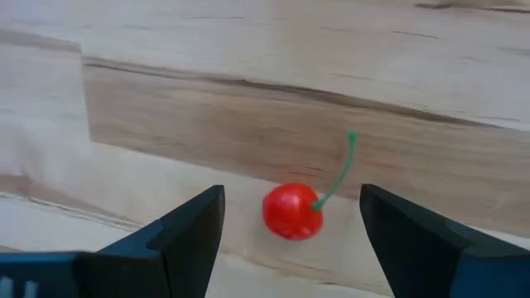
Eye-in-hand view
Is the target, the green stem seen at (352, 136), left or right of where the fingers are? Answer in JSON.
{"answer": "right"}
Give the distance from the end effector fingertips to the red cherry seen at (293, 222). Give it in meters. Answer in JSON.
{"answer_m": 0.013}
